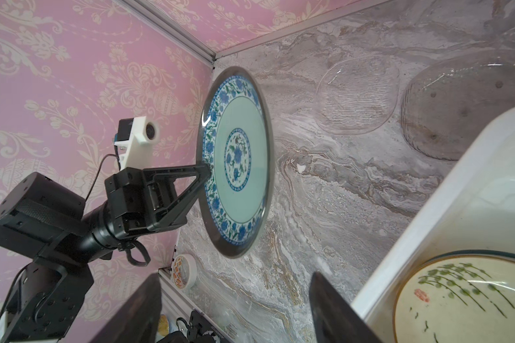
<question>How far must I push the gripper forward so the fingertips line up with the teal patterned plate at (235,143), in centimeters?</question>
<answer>Still 13.9cm.</answer>
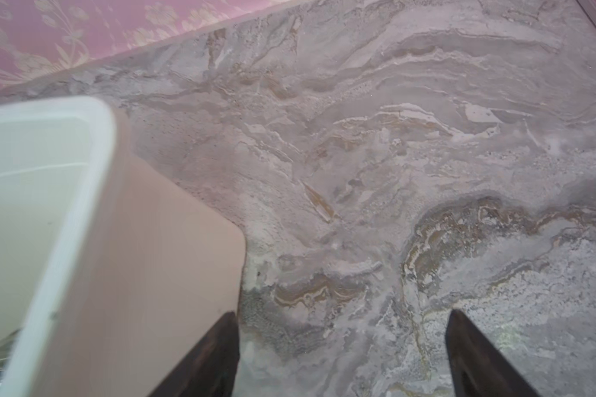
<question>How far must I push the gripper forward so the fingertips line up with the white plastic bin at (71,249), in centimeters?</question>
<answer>Still 2.8cm.</answer>
